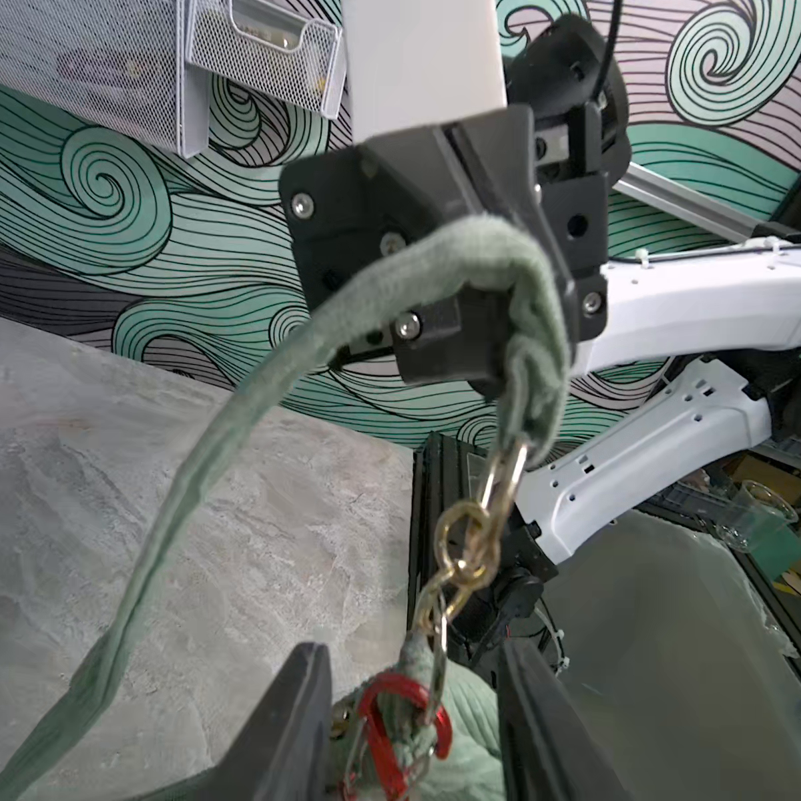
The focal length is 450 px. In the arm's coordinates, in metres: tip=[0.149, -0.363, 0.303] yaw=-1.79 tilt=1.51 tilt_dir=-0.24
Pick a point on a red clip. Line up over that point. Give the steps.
Red clip: at (392, 682)
Spot straight below the gripper: below the image
Offset right in the image ~ 0.001 m
Offset up in the image ~ 0.007 m
Image right, in the arm's axes = (cos(yaw), sin(yaw)) = (cos(-1.79), sin(-1.79)) = (-0.217, -0.976)
Image up, in the arm's axes = (-sin(yaw), cos(yaw)) = (0.976, -0.217)
Move = offset right * image right + offset up * image up = 0.001 * (-0.217, -0.976) + 0.007 * (0.976, -0.217) = (0.007, -0.002) m
Goal = tip + move = (0.149, -0.363) + (0.007, -0.002) = (0.156, -0.365) m
Distance to move = sqrt(0.007**2 + (-0.002)**2) = 0.007 m
Already lined up (within 0.02 m)? 0.007 < 0.02, so yes
